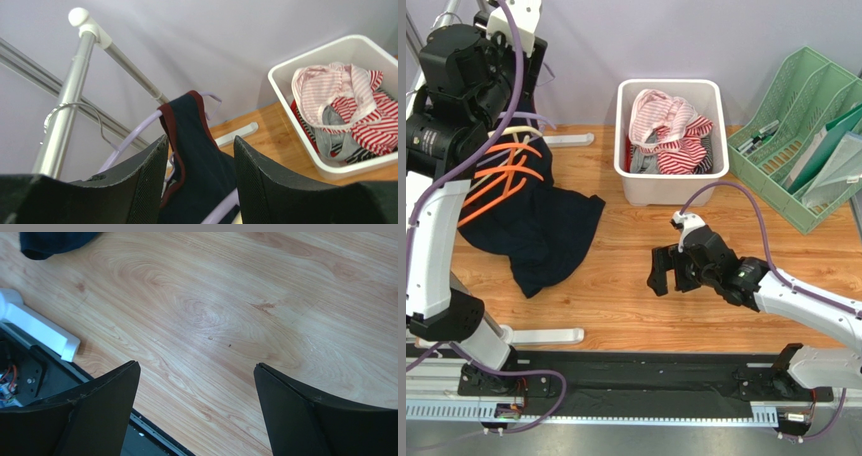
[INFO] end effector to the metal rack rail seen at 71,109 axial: 6 cm
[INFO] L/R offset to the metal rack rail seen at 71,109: 14 cm left
